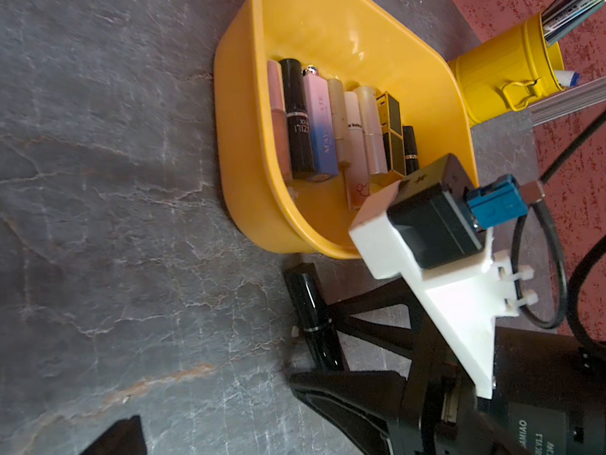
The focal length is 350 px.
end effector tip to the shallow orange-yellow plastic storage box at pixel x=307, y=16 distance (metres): 0.231
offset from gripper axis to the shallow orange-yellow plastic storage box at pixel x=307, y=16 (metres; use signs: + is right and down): [0.004, -0.105]
